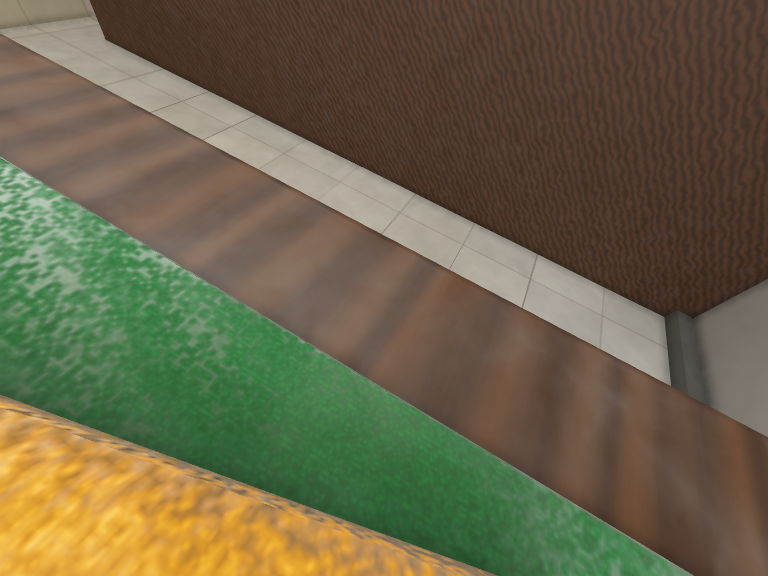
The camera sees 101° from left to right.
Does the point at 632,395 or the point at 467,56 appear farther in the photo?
the point at 467,56

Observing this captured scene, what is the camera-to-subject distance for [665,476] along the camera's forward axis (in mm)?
151

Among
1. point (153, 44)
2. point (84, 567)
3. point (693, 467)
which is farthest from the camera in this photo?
point (153, 44)

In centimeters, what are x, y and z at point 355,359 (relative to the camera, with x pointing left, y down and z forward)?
(1.4, 3.5, 15.5)

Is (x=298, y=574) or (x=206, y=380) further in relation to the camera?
(x=206, y=380)

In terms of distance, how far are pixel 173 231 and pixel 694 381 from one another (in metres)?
1.584

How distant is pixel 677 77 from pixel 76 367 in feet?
4.504

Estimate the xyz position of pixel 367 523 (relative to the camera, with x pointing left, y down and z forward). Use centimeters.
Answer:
(0.6, 8.3, 11.3)

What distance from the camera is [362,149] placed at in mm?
1530

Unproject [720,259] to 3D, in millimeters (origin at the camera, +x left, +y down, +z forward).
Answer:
(-1208, -102, 1141)

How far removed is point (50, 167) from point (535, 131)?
1308 mm

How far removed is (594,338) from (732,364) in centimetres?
39.9

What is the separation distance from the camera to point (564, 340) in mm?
188

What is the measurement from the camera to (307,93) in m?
1.469

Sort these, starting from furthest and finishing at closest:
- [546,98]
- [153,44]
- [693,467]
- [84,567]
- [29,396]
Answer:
1. [153,44]
2. [546,98]
3. [693,467]
4. [29,396]
5. [84,567]

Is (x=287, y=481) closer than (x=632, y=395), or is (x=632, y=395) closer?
(x=287, y=481)

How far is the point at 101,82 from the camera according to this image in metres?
1.589

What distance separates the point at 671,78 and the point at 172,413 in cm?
135.3

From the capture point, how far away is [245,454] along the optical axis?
0.386 feet

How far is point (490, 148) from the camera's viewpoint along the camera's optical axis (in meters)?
1.255

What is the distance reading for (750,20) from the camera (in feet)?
2.552

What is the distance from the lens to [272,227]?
0.642ft

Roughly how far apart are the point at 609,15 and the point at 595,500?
4.078ft
